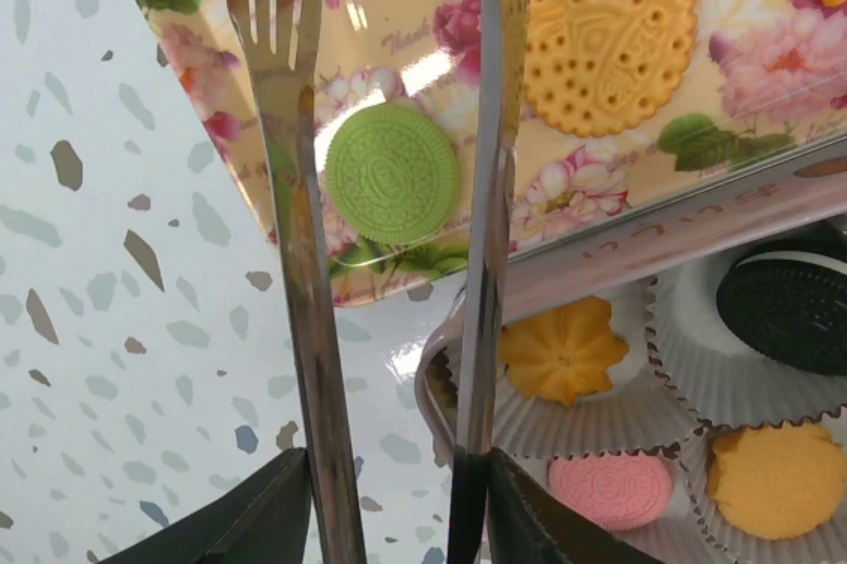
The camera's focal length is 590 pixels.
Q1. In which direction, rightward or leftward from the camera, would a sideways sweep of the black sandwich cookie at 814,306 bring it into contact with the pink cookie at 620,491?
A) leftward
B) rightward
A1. A

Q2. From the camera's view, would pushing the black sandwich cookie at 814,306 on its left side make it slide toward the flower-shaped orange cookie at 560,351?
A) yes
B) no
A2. B

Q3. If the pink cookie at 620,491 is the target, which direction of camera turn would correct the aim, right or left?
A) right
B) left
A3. A

